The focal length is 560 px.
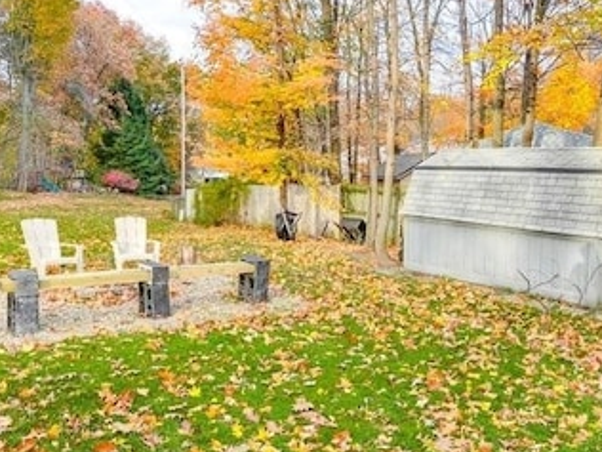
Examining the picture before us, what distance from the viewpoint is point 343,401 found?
431 centimetres

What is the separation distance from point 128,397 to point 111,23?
101ft

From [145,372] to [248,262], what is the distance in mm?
2758

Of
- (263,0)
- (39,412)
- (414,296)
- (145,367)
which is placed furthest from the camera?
(263,0)

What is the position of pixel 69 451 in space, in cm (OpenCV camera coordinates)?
(-140, 137, 349)

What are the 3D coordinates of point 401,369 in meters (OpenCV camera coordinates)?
(0.92, 1.30, 5.04)

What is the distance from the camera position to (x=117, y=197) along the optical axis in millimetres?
28069

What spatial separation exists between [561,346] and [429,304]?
6.66 ft

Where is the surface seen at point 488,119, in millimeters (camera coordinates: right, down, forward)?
(6986, -3956, 20283)

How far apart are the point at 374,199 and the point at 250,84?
411cm

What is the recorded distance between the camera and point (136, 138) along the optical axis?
30.0 meters

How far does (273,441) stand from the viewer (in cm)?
365

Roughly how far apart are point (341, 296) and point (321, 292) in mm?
355

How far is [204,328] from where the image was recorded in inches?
240

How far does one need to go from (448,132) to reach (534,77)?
39.7 feet

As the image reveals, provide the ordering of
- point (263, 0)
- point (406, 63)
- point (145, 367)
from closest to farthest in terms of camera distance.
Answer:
1. point (145, 367)
2. point (263, 0)
3. point (406, 63)

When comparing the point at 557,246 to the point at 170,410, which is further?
the point at 557,246

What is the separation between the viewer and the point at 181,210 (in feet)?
59.6

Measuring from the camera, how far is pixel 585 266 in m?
7.76

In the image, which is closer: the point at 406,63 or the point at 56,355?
the point at 56,355

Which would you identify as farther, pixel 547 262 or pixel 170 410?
pixel 547 262

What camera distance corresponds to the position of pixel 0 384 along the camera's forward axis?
14.6ft

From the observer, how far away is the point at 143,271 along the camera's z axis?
21.5 ft
